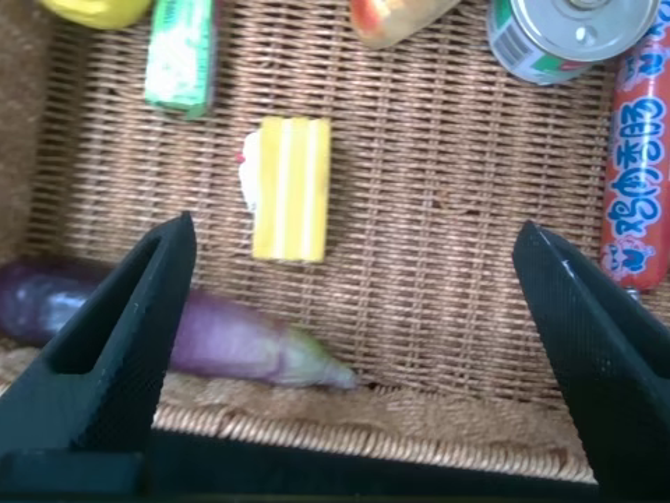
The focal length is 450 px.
The distance from the camera to pixel x=212, y=211 is 23 centimeters.
The photo places pixel x=124, y=298 at a depth of 10 centimeters.
Checking pixel x=120, y=130 against pixel x=217, y=383, the one with less depth is pixel x=217, y=383.
As the crow flies, pixel x=217, y=383 to pixel x=41, y=144 is 15 centimeters.
Looking at pixel x=41, y=144 and pixel x=7, y=479, what sits nearer the lens is pixel x=7, y=479.
The distance from the camera to pixel x=267, y=126 is 20 centimeters.
The Euclidean distance from pixel x=212, y=211 to pixel x=267, y=126 measures 6 centimeters.
